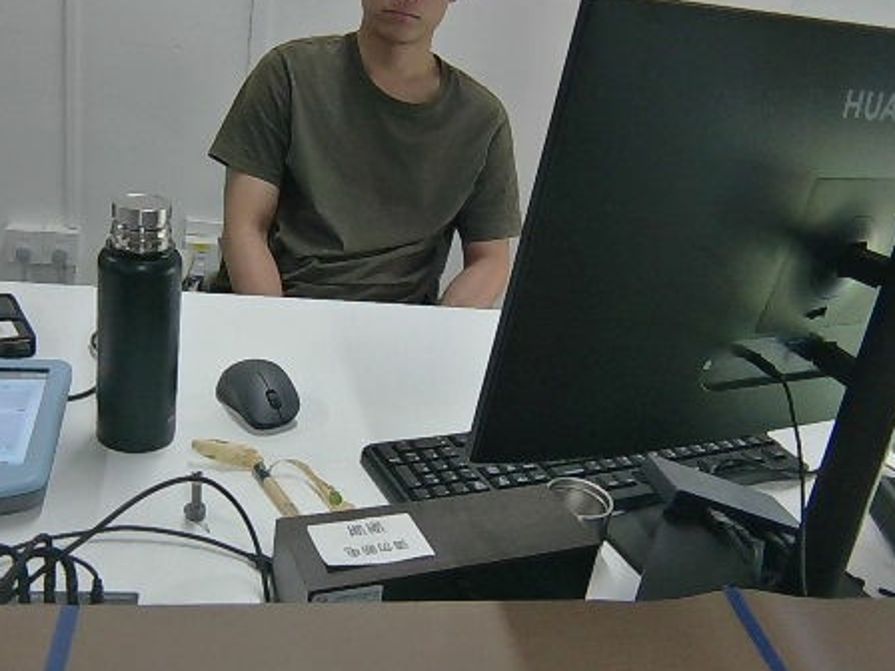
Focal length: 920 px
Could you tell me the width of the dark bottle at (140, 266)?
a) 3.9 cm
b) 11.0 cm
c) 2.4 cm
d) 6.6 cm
d
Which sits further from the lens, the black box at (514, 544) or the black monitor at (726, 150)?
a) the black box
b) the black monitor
a
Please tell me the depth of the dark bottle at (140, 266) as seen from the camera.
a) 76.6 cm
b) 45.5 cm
a
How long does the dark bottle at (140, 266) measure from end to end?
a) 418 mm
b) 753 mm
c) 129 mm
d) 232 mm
d
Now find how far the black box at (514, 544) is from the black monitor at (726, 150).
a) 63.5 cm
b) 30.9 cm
b
